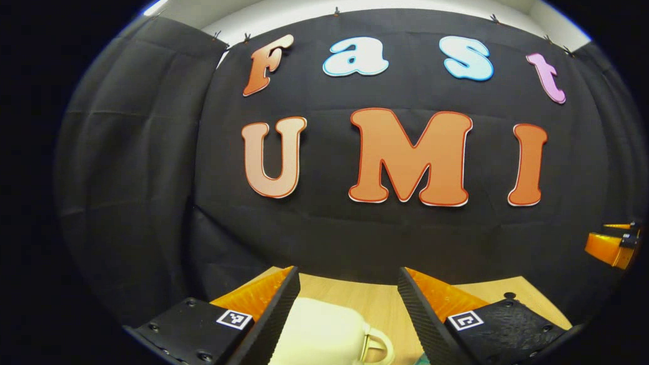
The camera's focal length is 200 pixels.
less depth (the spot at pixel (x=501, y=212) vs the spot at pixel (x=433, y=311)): the spot at pixel (x=433, y=311)
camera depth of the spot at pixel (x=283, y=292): 0.106 m
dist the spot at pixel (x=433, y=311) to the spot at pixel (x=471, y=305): 0.023 m
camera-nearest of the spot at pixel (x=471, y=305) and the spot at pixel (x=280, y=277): the spot at pixel (x=471, y=305)
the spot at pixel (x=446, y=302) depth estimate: 0.077 m
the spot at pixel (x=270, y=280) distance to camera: 0.119 m
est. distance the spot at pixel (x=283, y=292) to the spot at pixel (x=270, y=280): 0.017 m
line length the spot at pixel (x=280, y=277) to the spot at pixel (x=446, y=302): 0.111 m
